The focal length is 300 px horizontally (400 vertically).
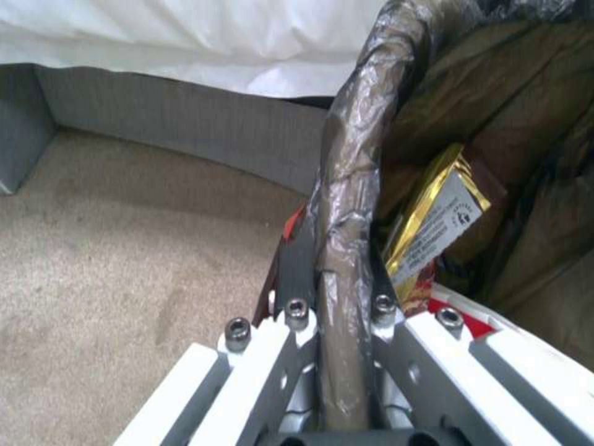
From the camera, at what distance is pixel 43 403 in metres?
0.358

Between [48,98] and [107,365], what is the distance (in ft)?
1.277

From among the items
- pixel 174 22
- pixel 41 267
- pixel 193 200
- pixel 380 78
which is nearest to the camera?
pixel 380 78

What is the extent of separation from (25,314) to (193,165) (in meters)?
0.314

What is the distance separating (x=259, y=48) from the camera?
0.322 metres

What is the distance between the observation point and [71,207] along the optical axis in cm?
50.3

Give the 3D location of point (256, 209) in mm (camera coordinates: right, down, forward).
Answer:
(-74, -24, 579)

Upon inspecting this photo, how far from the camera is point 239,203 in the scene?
1.894ft

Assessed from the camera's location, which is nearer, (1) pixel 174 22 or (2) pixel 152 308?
(1) pixel 174 22

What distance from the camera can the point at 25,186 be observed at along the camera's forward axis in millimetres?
507

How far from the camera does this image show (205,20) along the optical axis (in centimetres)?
31.0

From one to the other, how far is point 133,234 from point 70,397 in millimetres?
198

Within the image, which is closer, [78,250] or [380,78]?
[380,78]

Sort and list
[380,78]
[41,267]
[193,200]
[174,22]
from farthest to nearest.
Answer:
[193,200] > [41,267] > [174,22] > [380,78]

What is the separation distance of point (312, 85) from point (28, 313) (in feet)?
1.447

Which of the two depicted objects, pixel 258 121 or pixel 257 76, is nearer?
pixel 257 76

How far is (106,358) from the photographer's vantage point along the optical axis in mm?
397

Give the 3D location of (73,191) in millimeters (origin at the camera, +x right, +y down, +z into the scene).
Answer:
(-385, -44, 519)

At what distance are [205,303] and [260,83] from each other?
26.2cm

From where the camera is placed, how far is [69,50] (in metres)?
0.368

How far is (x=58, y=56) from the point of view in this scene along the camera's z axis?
37.9 cm

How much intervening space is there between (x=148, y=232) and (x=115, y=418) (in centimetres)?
22.2

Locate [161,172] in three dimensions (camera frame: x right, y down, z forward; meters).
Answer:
(-0.257, -0.077, 0.580)
